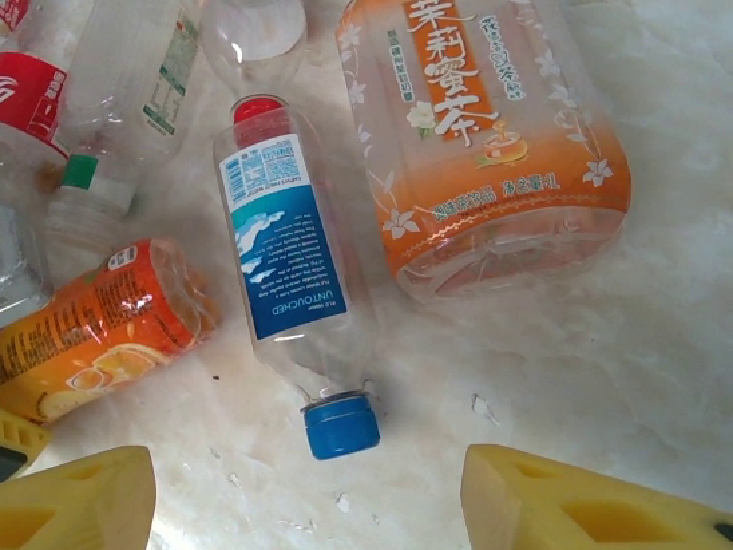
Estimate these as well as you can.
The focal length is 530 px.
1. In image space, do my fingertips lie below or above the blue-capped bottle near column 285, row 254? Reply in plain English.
The fingertips appear below the blue-capped bottle near column 285, row 254 in the image.
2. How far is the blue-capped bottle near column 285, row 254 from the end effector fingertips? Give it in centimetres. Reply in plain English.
The Euclidean distance from the gripper fingertips to the blue-capped bottle near column 285, row 254 is 14.0 centimeters.
